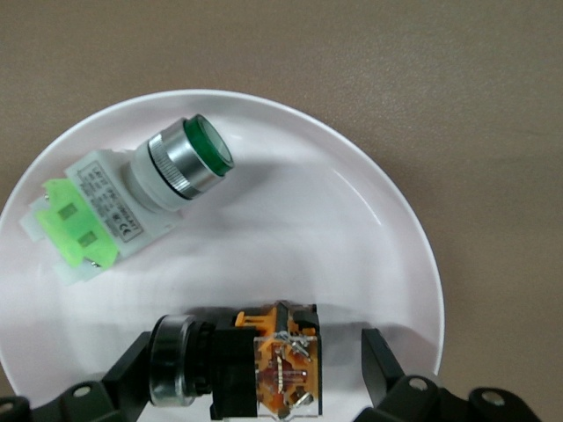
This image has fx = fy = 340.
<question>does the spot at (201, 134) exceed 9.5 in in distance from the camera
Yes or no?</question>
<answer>No</answer>
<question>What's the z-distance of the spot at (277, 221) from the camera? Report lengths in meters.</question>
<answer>Around 0.143 m</answer>
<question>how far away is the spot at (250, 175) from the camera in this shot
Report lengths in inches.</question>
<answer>Around 5.4 in</answer>
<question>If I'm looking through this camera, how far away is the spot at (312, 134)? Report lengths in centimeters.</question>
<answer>Around 12.4 cm</answer>
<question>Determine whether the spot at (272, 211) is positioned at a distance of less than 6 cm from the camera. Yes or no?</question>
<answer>No</answer>
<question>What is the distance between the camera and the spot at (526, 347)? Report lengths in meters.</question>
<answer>Around 0.148 m</answer>
